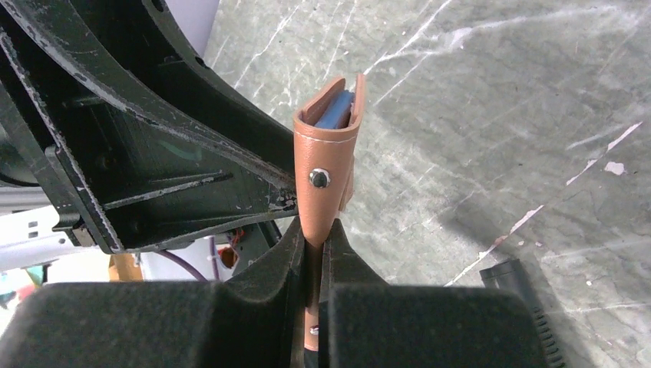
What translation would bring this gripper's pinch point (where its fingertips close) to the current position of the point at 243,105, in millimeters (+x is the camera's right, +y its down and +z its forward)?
(-37, -56, 13)

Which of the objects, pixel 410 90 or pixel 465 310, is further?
pixel 410 90

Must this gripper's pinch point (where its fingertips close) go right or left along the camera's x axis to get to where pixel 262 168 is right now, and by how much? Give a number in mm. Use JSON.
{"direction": "left", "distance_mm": 22}

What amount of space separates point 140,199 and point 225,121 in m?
0.052

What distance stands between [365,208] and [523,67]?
0.155 meters

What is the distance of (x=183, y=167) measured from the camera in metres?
0.137

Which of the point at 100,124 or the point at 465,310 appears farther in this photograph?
the point at 100,124

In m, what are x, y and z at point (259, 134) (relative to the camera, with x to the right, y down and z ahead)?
(-0.035, -0.023, 0.161)

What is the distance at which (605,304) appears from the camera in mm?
167

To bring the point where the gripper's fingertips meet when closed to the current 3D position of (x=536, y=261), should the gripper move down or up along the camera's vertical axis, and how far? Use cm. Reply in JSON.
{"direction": "down", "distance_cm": 2.7}

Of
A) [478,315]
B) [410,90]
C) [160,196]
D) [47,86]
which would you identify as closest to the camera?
[478,315]

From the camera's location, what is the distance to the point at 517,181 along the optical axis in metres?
0.196

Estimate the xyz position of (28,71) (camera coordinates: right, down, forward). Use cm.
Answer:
(-9.8, -3.6, 10.6)

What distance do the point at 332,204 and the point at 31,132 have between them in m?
0.111

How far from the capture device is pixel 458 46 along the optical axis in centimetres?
22.2

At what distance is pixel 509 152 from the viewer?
0.200 meters

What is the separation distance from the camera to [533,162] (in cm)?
19.0

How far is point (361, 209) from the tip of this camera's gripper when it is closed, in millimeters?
144

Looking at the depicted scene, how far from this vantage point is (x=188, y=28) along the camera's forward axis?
522mm

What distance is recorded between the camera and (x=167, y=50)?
0.502 ft

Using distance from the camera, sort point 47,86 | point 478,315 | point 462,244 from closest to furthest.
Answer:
point 478,315, point 47,86, point 462,244

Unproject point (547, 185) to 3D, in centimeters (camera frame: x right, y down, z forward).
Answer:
(12.1, 0.2, 18.5)

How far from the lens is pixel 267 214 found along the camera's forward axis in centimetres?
14.4

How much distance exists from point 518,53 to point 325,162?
16.3 cm

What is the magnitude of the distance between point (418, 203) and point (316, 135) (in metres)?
0.169

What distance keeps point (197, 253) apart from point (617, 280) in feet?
1.761
